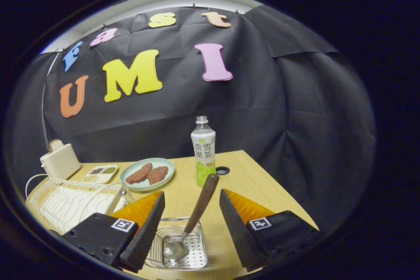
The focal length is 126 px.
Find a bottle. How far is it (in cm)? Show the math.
Pixel: (204, 151)
Edge pixels: (194, 152), (214, 150)
Apparent span = sqrt((214 - 194)**2 + (152 - 150)**2) = 20 px
Real span ~ 4.9 cm
Depth = focal length * real span / apparent span = 126 * 4.9 / 20 = 30.9 cm
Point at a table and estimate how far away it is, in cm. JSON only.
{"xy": [250, 183], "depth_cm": 34.1}
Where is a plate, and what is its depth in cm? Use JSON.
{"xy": [147, 186], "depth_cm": 32.8}
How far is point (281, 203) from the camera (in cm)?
21.7
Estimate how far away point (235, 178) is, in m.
0.379
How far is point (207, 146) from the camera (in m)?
0.279
